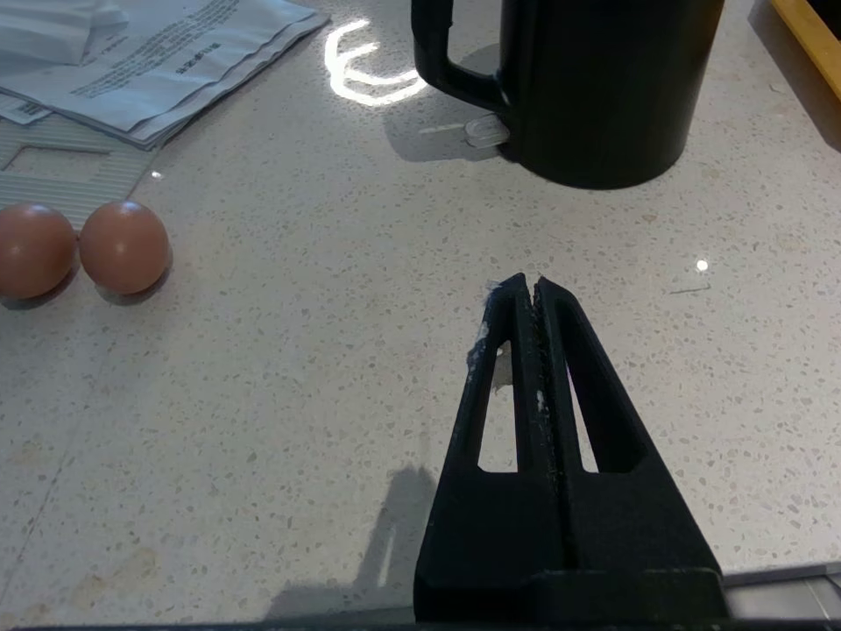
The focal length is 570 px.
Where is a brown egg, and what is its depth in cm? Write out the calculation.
Position in the image: (24, 251)
Edges: (15, 298), (31, 203)
Apparent size = sqrt((31 - 15)**2 + (298 - 203)**2) = 96 px
Actual size ~ 5.6 cm
Distance from the camera = focal length * actual size / apparent size = 570 * 5.6 / 96 = 33.2 cm
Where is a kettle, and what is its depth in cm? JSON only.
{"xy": [592, 90], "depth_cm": 33.3}
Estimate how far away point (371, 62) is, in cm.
47.4
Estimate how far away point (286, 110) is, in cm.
43.8
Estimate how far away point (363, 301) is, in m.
0.336
